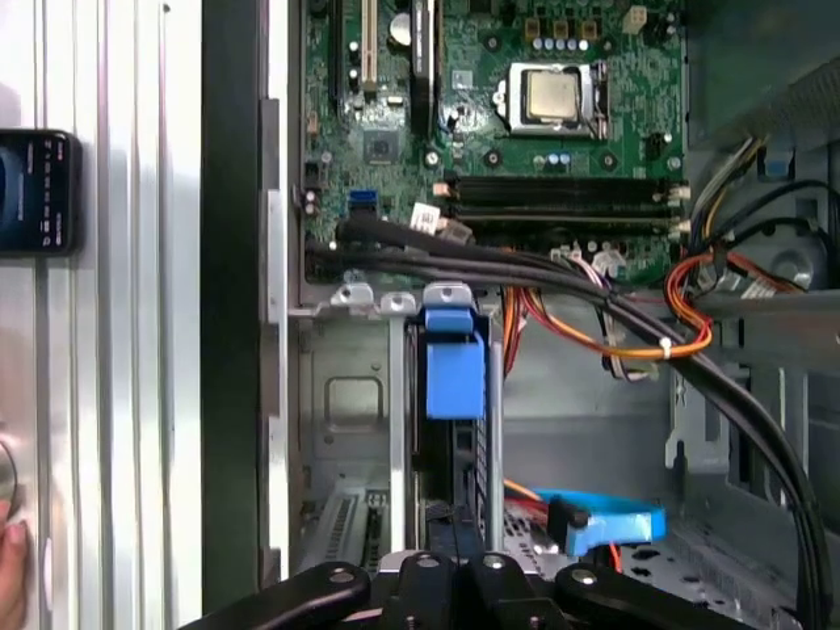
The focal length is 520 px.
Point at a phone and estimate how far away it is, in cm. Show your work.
Position in the image: (33, 190)
Opposite edges: (41, 130), (41, 253)
Size in pixels = 253 - 130 = 123 px
Actual size ≈ 7.7 cm
Distance = focal length · actual size / size in pixels = 520 · 7.7 / 123 = 32.6 cm
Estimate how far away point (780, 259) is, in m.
0.346
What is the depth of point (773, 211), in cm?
34.7
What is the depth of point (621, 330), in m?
0.280
